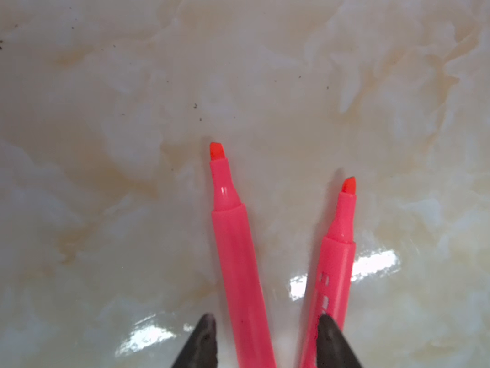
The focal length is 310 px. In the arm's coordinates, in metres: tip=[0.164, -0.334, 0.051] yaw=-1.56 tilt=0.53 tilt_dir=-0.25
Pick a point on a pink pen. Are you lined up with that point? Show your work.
Pink pen: pixel (332, 278)
Spot straight below the gripper: (254, 288)
Error right in the image ≈ 0.033 m
Error up in the image ≈ 0.004 m
Image right, in the arm's axes = (cos(yaw), sin(yaw)) = (cos(-1.56), sin(-1.56)) = (0.011, -1.000)
Image up, in the arm's axes = (-sin(yaw), cos(yaw)) = (1.000, 0.011)
Move = error right · image right + error up · image up = 0.033 · (0.011, -1.000) + 0.004 · (1.000, 0.011) = (0.004, -0.033) m
Goal = tip + move = (0.164, -0.334) + (0.004, -0.033) = (0.168, -0.367) m
Length of the move = √(0.004² + (-0.033)²) = 0.033 m
Lined up (within 0.02 m)? 0.033 ≥ 0.02, so no
